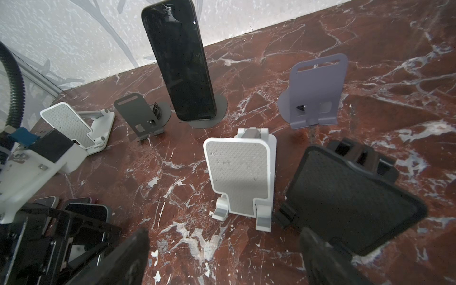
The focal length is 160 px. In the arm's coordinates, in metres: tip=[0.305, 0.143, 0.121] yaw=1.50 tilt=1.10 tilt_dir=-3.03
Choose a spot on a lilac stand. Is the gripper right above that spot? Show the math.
Lilac stand: pixel (318, 94)
Where the gripper would land: (252, 248)
Offset right in the image: about 0.108 m
Offset up in the image: about 0.148 m
Image right, in the arm's axes = (cos(yaw), sin(yaw)) = (cos(1.50), sin(1.50)) = (0.071, 0.997)
Image up, in the arm's axes = (-sin(yaw), cos(yaw)) = (-0.997, 0.071)
Move = offset right * image right + offset up * image up = 0.108 * (0.071, 0.997) + 0.148 * (-0.997, 0.071) = (-0.140, 0.118) m
Goal = tip + move = (0.305, 0.143) + (-0.140, 0.118) = (0.165, 0.261) m
Distance to move = sqrt((-0.140)^2 + 0.118^2) = 0.183 m
Lined up (within 0.02 m)? 0.183 >= 0.02, so no
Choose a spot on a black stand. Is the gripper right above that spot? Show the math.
Black stand: pixel (345, 197)
Where the gripper would land: (252, 248)
Offset right in the image: about 0.083 m
Offset up in the image: about 0.023 m
Image right, in the arm's axes = (cos(yaw), sin(yaw)) = (cos(1.50), sin(1.50)) = (0.071, 0.997)
Image up, in the arm's axes = (-sin(yaw), cos(yaw)) = (-0.997, 0.071)
Move = offset right * image right + offset up * image up = 0.083 * (0.071, 0.997) + 0.023 * (-0.997, 0.071) = (-0.017, 0.084) m
Goal = tip + move = (0.305, 0.143) + (-0.017, 0.084) = (0.288, 0.227) m
Distance to move = sqrt((-0.017)^2 + 0.084^2) = 0.086 m
Lined up (within 0.02 m)? 0.086 >= 0.02, so no
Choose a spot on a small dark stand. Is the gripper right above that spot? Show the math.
Small dark stand: pixel (143, 116)
Where the gripper would land: (252, 248)
Offset right in the image: about -0.178 m
Offset up in the image: about 0.204 m
Image right, in the arm's axes = (cos(yaw), sin(yaw)) = (cos(1.50), sin(1.50)) = (0.071, 0.997)
Image up, in the arm's axes = (-sin(yaw), cos(yaw)) = (-0.997, 0.071)
Move = offset right * image right + offset up * image up = -0.178 * (0.071, 0.997) + 0.204 * (-0.997, 0.071) = (-0.216, -0.163) m
Goal = tip + move = (0.305, 0.143) + (-0.216, -0.163) = (0.089, -0.020) m
Distance to move = sqrt((-0.216)^2 + (-0.163)^2) = 0.271 m
Lined up (within 0.02 m)? 0.271 >= 0.02, so no
